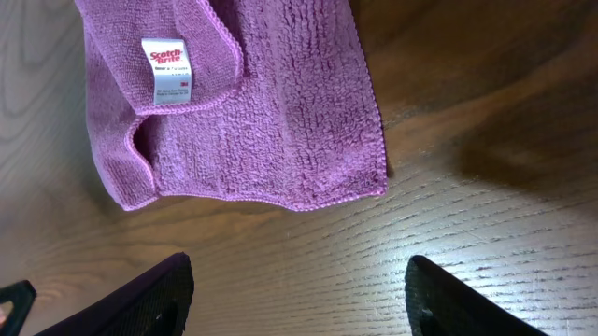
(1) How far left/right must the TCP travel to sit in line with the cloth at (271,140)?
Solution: From here, 1.3 centimeters to the left.
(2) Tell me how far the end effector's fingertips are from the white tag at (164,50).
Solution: Looks like 12.9 centimeters.
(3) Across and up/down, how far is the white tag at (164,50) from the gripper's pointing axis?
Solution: It's 6.7 centimeters to the left and 6.1 centimeters up in the gripper's frame.
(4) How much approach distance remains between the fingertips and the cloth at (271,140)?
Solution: Looks like 7.7 centimeters.
